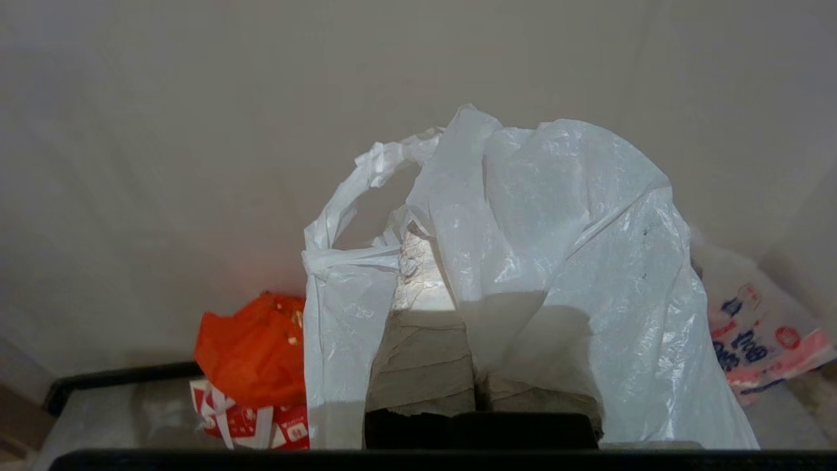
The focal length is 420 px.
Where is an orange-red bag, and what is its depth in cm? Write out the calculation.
Location: (248, 348)
Edges: (249, 303), (250, 406)
Size in pixels = √((250 - 249)² + (406 - 303)²) = 103 px
True size ≈ 17.5 cm
Distance from the camera = focal length · true size / size in pixels = 420 · 17.5 / 103 = 71.4 cm
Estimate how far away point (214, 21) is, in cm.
49.5
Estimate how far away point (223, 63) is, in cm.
52.7
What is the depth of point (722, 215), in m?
0.791
